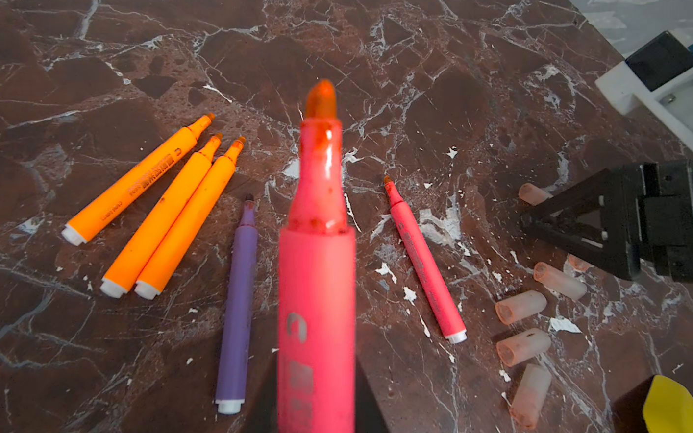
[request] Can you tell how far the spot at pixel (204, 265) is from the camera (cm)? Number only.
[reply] 21.1
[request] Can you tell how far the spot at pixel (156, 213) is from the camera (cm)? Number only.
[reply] 19.7
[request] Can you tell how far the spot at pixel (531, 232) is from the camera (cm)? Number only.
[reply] 28.7
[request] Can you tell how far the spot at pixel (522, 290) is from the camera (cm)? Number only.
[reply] 28.7
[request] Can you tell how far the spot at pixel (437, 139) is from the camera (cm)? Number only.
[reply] 32.4
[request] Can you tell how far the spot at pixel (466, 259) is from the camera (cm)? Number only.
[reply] 28.1
